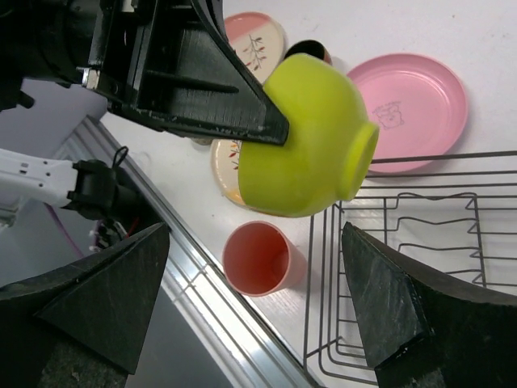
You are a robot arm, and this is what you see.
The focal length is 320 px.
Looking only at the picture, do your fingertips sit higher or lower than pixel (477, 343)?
In the picture, the fingertips appear higher than pixel (477, 343).
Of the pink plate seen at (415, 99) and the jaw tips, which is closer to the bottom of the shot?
The jaw tips are nearer the bottom of the shot than the pink plate seen at (415, 99).
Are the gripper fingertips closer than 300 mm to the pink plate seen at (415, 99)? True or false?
False
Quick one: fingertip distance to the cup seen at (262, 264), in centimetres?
My estimate: 32.5 cm.
